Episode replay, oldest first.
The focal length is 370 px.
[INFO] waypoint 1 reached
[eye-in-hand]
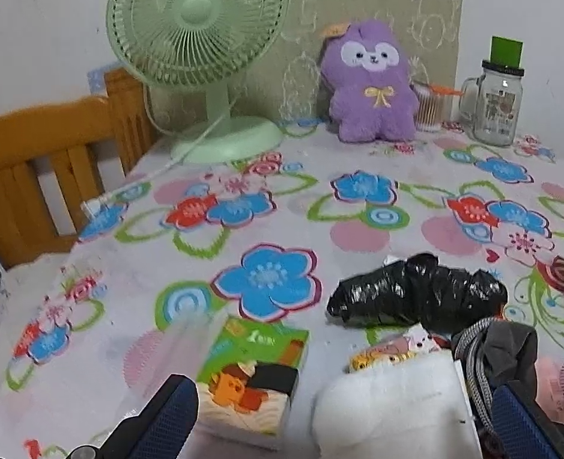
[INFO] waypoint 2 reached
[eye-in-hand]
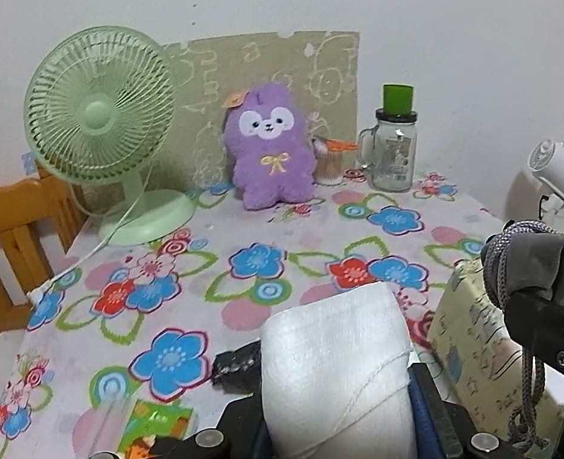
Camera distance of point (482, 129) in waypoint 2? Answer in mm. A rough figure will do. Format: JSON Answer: {"estimate_mm": 756}
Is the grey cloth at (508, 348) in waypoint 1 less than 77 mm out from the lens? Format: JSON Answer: {"estimate": false}
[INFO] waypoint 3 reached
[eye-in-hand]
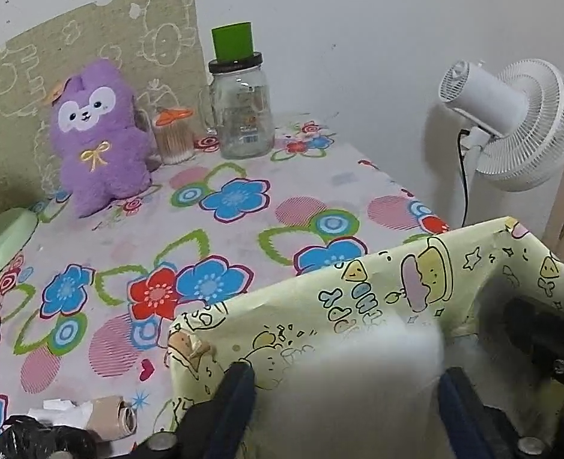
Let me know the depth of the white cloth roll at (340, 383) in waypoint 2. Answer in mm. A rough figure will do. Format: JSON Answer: {"estimate_mm": 88}
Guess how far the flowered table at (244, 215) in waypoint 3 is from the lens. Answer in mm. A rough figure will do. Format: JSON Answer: {"estimate_mm": 402}
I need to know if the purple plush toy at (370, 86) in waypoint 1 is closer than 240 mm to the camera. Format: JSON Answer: {"estimate": false}
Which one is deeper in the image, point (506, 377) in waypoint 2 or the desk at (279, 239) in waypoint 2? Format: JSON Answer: {"estimate": "desk at (279, 239) in waypoint 2"}
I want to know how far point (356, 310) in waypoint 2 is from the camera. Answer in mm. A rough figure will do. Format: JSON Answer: {"estimate_mm": 104}
